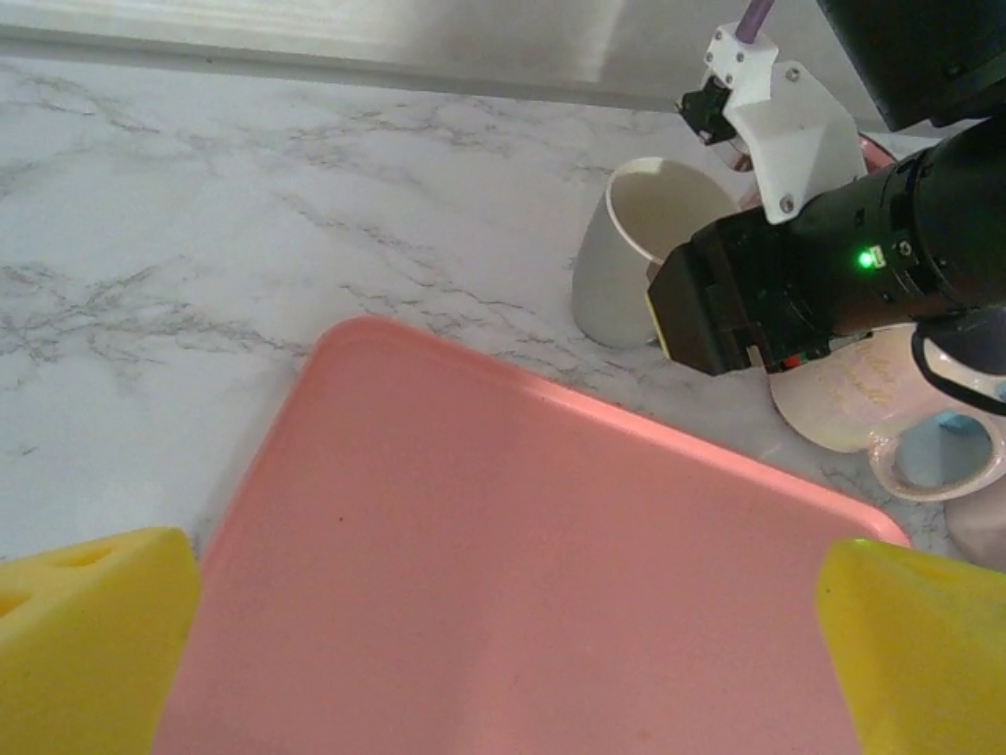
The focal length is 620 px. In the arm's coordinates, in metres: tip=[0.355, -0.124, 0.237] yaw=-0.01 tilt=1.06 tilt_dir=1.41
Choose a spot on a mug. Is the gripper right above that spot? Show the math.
Mug: pixel (657, 200)
Spot straight below the gripper: (385, 671)
Gap right in the picture ~ 0.124 m
Gap up in the picture ~ 0.247 m
Picture right, in the arm's axes = (cos(yaw), sin(yaw)) = (cos(-0.01), sin(-0.01)) = (1.000, -0.010)
Picture up, in the arm's axes = (-sin(yaw), cos(yaw)) = (0.010, 1.000)
Move = gap right * picture right + gap up * picture up = 0.124 * (1.000, -0.010) + 0.247 * (0.010, 1.000) = (0.126, 0.246) m
New position = tip + move = (0.355, -0.124) + (0.126, 0.246) = (0.481, 0.122) m
Length of the move = sqrt(0.126**2 + 0.246**2) = 0.276 m
Lined up (within 0.02 m)? 0.276 >= 0.02, so no
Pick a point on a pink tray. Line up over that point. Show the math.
Pink tray: pixel (466, 557)
Spot straight below the gripper: (385, 671)
Gap right in the picture ~ 0.035 m
Gap up in the picture ~ 0.054 m
Picture right, in the arm's axes = (cos(yaw), sin(yaw)) = (cos(-0.01), sin(-0.01)) = (1.000, -0.010)
Picture up, in the arm's axes = (-sin(yaw), cos(yaw)) = (0.010, 1.000)
Move = gap right * picture right + gap up * picture up = 0.035 * (1.000, -0.010) + 0.054 * (0.010, 1.000) = (0.036, 0.054) m
New position = tip + move = (0.355, -0.124) + (0.036, 0.054) = (0.391, -0.070) m
Length of the move = sqrt(0.036**2 + 0.054**2) = 0.065 m
Lined up before the move (within 0.02 m)? 0.065 >= 0.02, so no
